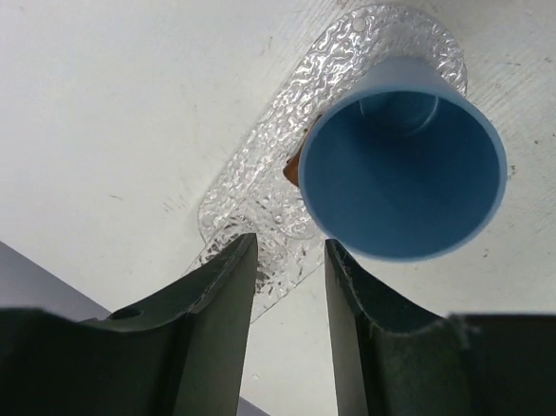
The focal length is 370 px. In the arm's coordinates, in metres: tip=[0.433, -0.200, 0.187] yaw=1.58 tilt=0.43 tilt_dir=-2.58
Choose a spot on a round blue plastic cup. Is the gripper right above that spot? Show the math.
Round blue plastic cup: pixel (403, 162)
Spot straight below the gripper: (308, 204)
Error right in the picture ≈ 0.044 m
Error up in the picture ≈ -0.011 m (as if seen from straight overhead; perspective puts the point's pixel above the landing spot)
Picture right, in the arm's axes = (cos(yaw), sin(yaw)) = (cos(1.58), sin(1.58)) = (-0.009, 1.000)
Picture up, in the arm's axes = (-sin(yaw), cos(yaw)) = (-1.000, -0.009)
Move = error right × picture right + error up × picture up = 0.044 × (-0.009, 1.000) + (-0.011) × (-1.000, -0.009) = (0.011, 0.044) m
Target = tip + move = (0.433, -0.200) + (0.011, 0.044) = (0.444, -0.156) m
Length of the move = √(0.011² + 0.044²) = 0.045 m
Lined up (within 0.02 m)? 0.045 ≥ 0.02, so no
